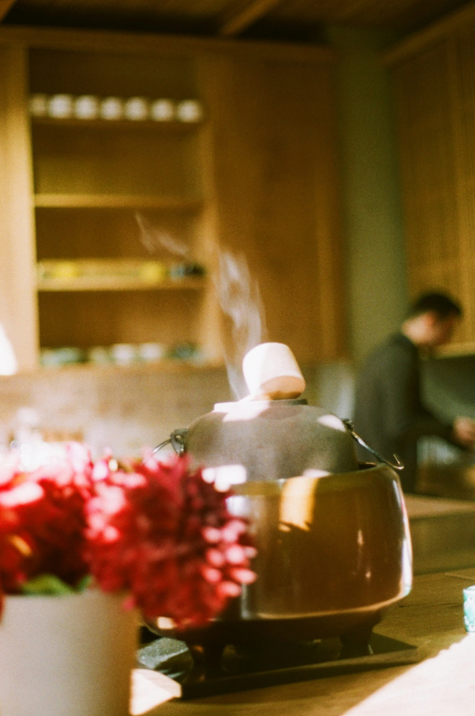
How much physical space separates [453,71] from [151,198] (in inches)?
56.3

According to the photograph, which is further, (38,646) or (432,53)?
(432,53)

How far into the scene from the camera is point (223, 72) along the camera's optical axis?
4.06 m

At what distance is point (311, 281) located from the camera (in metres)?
4.20

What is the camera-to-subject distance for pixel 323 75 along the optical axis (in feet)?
14.0

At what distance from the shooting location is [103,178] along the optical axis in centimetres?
419

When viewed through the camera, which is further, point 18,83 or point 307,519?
point 18,83

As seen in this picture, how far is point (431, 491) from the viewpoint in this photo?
12.6ft

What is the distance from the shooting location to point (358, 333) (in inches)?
174

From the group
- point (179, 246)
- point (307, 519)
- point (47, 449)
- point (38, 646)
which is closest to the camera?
point (38, 646)

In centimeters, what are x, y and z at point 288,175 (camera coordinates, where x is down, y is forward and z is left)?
(-83, 417, -23)

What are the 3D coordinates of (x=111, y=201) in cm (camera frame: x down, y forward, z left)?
(-66, 393, 54)

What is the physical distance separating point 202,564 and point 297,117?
3.70m

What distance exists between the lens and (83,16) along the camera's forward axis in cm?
404

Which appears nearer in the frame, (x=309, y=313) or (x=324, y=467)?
(x=324, y=467)

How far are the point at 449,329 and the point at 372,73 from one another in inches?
62.7

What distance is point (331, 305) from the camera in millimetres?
4215

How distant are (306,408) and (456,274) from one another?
3.20 metres

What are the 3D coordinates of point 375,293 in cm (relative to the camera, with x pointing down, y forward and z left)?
(-31, 448, -67)

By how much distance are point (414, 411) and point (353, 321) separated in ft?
3.28

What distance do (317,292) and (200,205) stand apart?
2.16 feet

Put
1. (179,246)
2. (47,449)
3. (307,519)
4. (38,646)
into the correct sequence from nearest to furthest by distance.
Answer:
1. (38,646)
2. (307,519)
3. (47,449)
4. (179,246)

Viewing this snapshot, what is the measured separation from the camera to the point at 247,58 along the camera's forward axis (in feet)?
13.4
